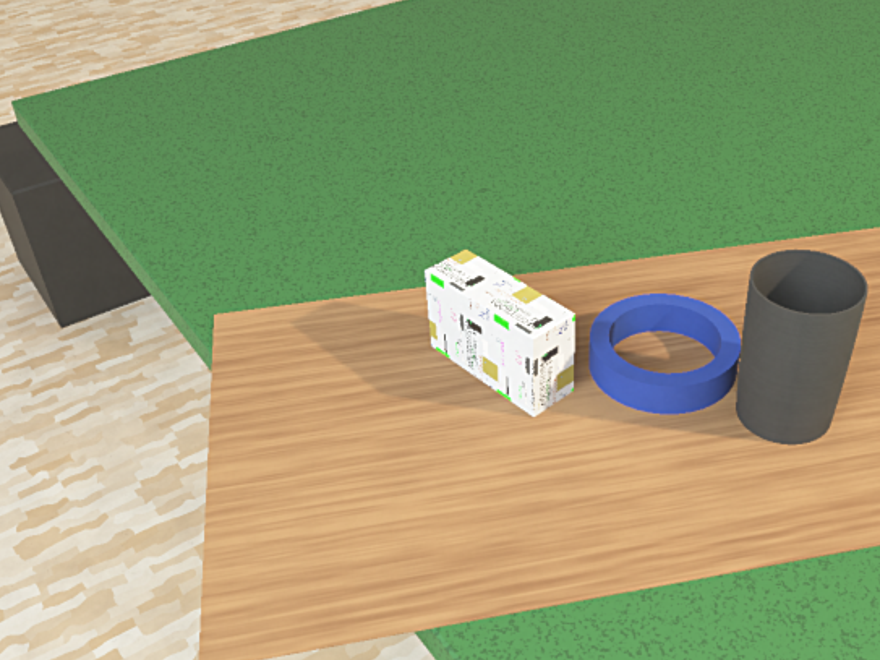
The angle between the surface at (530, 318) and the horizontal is 0 degrees.
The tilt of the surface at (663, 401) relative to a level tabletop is 90 degrees.
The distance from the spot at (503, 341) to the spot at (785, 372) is 0.176 m.
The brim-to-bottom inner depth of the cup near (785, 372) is 0.098 m.
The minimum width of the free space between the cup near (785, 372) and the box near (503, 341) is 0.105 m.
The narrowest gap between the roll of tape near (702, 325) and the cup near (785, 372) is 0.006 m.
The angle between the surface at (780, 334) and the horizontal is 89 degrees.
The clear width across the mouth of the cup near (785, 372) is 0.065 m.
